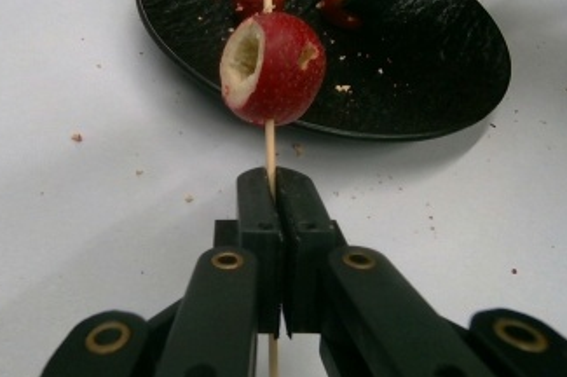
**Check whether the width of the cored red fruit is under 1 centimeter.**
no

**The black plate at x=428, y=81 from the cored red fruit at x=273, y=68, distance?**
14.4 centimeters

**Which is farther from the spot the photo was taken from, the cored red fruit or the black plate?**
the black plate

